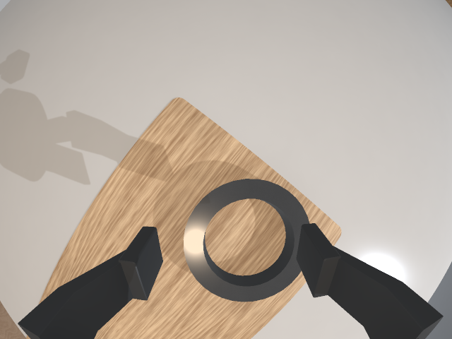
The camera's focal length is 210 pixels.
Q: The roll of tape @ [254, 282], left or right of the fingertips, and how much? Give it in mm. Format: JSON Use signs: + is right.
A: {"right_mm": 23}
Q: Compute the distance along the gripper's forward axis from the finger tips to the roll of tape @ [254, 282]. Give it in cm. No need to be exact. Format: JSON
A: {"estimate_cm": 4}
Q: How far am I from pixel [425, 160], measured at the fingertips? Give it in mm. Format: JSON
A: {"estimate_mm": 304}
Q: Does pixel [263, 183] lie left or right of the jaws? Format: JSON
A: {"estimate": "right"}
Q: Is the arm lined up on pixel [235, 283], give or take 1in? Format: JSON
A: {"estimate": false}
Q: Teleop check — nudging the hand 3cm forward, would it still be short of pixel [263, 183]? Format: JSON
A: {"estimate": true}
